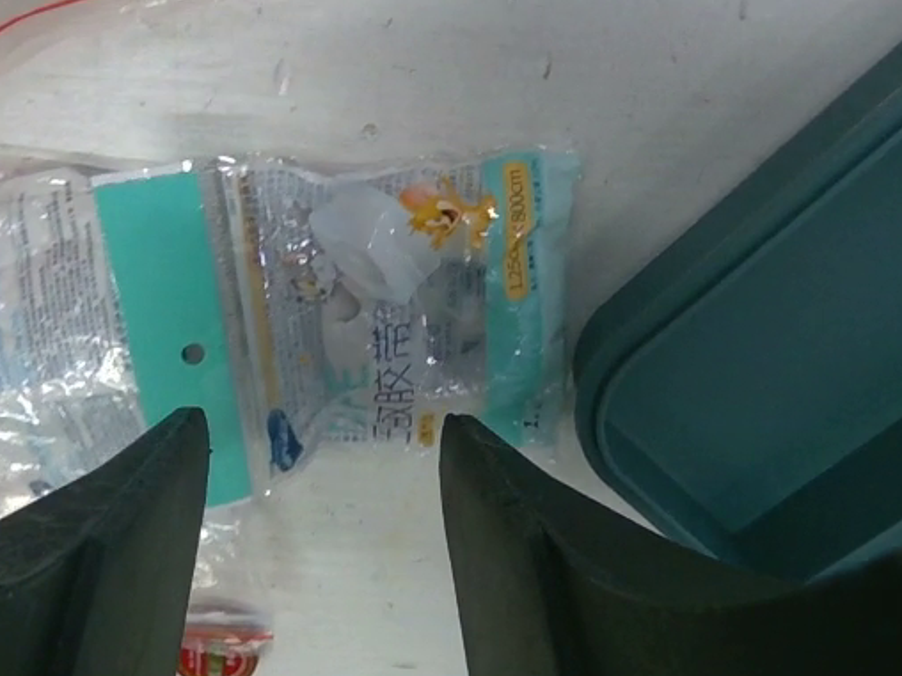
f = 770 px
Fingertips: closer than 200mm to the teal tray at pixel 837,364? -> Yep.
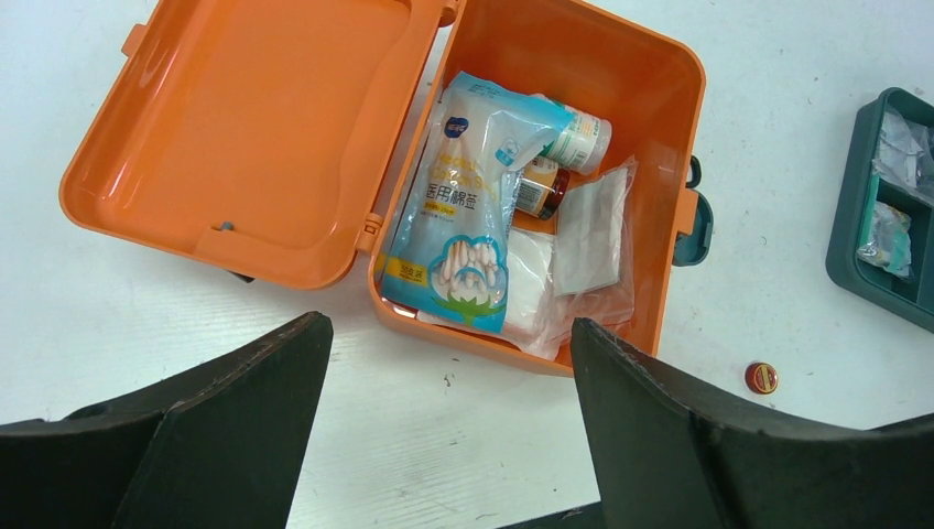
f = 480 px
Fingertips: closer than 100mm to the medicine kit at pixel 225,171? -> Nope.
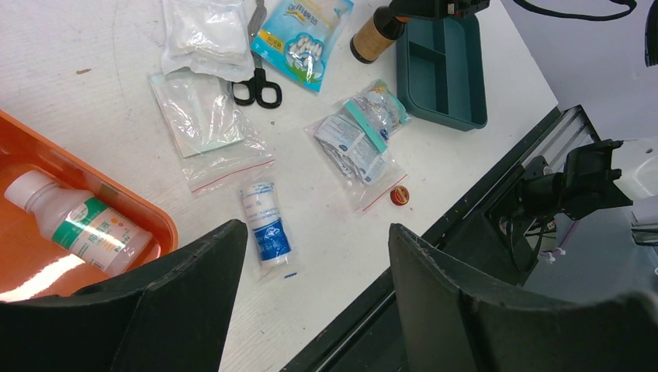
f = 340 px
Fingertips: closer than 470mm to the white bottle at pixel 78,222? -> Yep.
